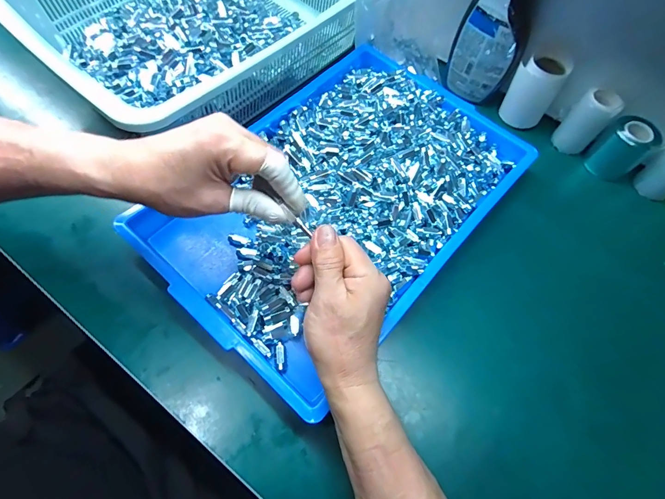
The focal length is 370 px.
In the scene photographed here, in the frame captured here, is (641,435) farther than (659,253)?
No

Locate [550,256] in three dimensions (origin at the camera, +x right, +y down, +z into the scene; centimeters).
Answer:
(30.4, 0.9, 51.3)

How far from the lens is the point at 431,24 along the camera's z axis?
560mm

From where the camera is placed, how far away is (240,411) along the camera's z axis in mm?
349

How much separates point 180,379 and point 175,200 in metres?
0.196

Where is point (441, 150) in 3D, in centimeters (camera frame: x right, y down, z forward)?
(13.7, -12.5, 46.4)

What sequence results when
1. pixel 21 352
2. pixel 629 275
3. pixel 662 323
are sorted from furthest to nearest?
1. pixel 21 352
2. pixel 629 275
3. pixel 662 323

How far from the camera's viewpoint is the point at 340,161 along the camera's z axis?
45.4 cm

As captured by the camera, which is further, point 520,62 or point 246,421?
point 520,62

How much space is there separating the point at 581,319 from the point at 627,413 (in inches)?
4.65

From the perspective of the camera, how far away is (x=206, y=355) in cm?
38.0

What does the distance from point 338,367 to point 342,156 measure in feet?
0.887

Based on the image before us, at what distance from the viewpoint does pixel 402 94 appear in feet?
1.612

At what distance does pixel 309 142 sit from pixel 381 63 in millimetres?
184

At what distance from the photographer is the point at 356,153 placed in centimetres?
45.6

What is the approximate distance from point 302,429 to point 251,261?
7.09 inches

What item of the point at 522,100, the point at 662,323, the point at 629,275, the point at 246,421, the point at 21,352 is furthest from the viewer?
the point at 21,352

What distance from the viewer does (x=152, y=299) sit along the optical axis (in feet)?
1.320

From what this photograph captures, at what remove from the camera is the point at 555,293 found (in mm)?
491

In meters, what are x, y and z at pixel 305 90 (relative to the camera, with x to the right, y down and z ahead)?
(-0.036, -0.211, 0.489)

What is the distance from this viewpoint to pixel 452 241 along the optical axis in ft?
1.316

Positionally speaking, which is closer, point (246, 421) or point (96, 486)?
point (246, 421)

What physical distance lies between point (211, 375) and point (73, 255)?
8.33 inches
